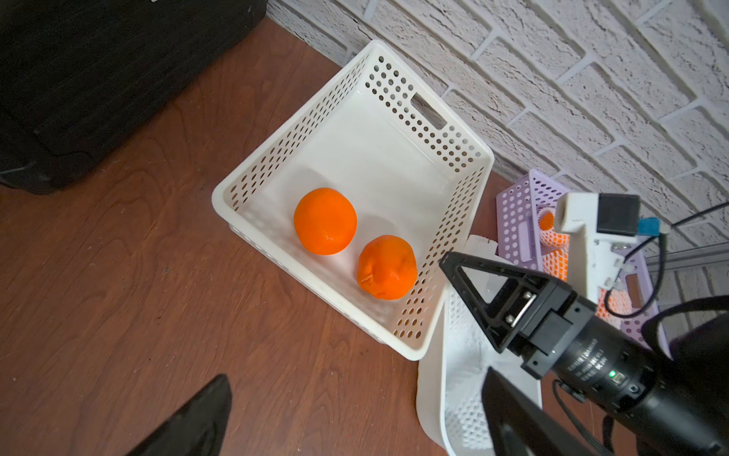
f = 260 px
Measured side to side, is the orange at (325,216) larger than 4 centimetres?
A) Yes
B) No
A)

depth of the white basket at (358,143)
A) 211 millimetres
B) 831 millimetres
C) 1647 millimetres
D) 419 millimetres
D)

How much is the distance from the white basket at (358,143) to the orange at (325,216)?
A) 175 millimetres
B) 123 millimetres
A)

